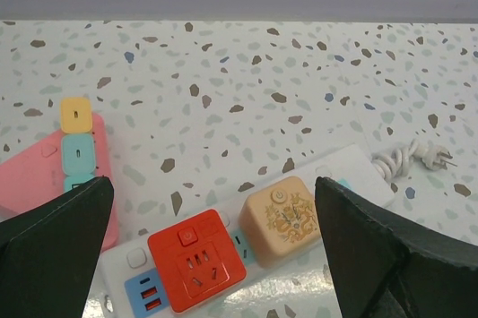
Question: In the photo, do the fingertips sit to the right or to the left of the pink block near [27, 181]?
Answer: right

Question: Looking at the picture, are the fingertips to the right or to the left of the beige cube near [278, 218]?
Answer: left

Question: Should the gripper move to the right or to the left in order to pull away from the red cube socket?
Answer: right

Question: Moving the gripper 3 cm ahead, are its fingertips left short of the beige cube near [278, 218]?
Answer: yep

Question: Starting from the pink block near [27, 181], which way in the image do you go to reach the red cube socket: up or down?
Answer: down

